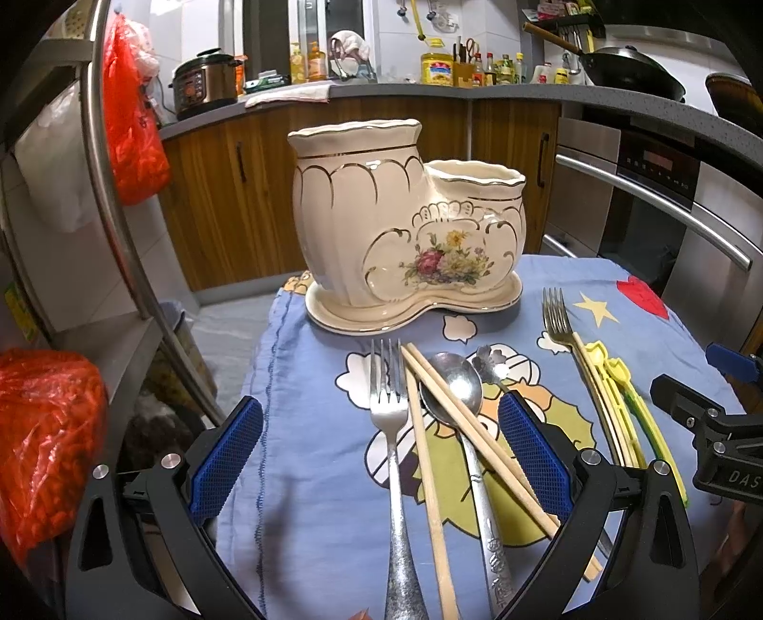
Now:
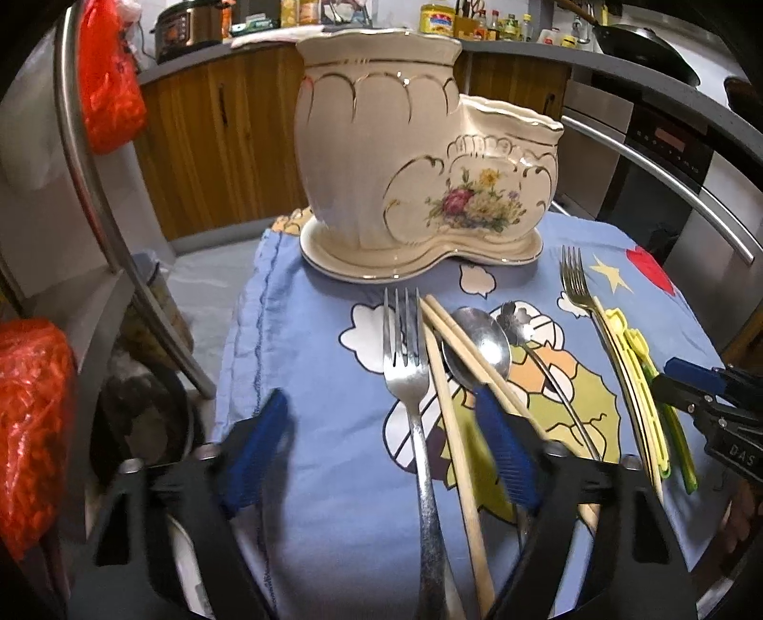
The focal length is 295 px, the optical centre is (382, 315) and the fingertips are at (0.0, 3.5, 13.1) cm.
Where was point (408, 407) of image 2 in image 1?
[387, 436]
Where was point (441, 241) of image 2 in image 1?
[423, 296]
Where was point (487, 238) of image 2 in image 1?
[463, 290]
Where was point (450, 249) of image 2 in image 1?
[430, 303]
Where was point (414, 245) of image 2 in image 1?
[397, 301]
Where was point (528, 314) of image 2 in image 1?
[504, 354]
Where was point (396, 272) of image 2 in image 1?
[385, 325]
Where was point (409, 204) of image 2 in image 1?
[386, 269]
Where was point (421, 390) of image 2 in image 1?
[400, 422]
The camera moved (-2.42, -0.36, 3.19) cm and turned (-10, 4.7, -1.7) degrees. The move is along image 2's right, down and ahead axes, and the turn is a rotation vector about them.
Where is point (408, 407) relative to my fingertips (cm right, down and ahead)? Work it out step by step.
Match in image 1: (387, 436)
Lens distortion: small
Corrected for the turn = (387, 436) rotated by (10, -4.7, 1.7) degrees = (360, 379)
Parallax in x = 360 - 408 = -48 px
Pixels from centre = 360 - 382 = -22 px
Depth = (focal length * move right - pixels from centre * move ahead) / parallax = (295 * (-2.42) - (-22) * 3.19) / (-48) = (-713.9 - (-70.18)) / (-48) = -643.72 / (-48) = 13.4 cm
Right of the camera ~ 1.3 cm
Down from the camera ~ 4.4 cm
Offset = (right, down, depth) - fingertips = (1.3, 4.4, 13.4) - (0.0, 3.5, 13.1) = (1.3, 0.9, 0.3) cm
Between the fingers? yes
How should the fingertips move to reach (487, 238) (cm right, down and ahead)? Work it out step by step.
Match in image 1: (463, 290)
Lens distortion: too large to triangulate
Depth ~ 18.0 cm
Right of the camera ~ 6.9 cm
Down from the camera ~ -5.0 cm
Offset = (right, down, depth) - fingertips = (6.9, -5.0, 18.0) - (0.0, 3.5, 13.1) = (6.9, -8.5, 4.9) cm
Between the fingers? no
